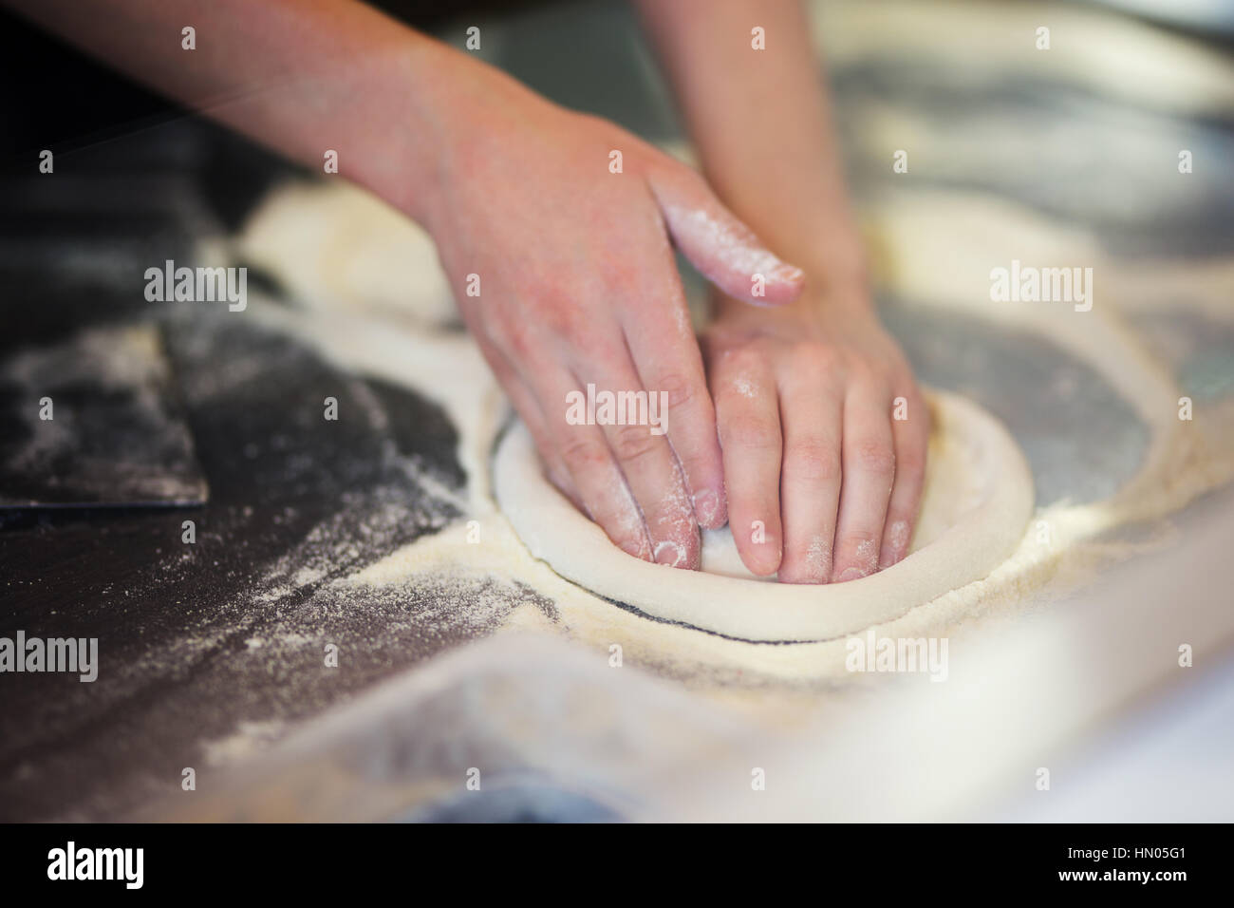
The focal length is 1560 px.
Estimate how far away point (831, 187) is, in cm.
72.5
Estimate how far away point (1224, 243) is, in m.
0.790
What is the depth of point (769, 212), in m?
0.701
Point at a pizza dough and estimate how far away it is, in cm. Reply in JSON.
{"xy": [778, 611], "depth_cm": 55.4}
